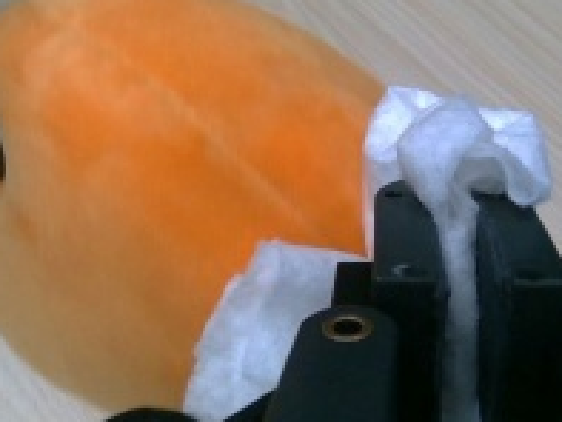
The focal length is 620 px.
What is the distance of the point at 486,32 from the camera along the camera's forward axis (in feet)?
1.008

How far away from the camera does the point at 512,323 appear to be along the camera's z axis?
0.071 meters

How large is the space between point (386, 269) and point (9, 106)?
106 millimetres

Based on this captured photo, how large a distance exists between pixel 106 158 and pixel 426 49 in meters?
0.207

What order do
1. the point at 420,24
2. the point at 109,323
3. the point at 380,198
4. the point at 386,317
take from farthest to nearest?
the point at 420,24 → the point at 109,323 → the point at 380,198 → the point at 386,317

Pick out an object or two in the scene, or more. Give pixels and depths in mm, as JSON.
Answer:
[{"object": "white wipe", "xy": [452, 161], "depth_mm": 89}]

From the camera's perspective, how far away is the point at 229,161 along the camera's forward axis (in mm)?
121

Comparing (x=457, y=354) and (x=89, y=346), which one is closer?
(x=457, y=354)

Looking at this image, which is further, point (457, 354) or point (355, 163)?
point (355, 163)

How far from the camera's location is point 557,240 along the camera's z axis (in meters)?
0.232

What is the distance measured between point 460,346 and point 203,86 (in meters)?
0.083

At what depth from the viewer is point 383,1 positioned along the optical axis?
0.324 meters

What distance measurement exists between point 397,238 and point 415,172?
1.4 cm

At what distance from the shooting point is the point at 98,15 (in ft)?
0.486

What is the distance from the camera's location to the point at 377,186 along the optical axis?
0.335 feet

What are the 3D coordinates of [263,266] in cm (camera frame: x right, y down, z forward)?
(-0.2, 0.9, 10.2)

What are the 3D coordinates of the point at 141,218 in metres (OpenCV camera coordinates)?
(-0.028, 0.001, 0.136)

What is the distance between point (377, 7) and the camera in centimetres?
32.1
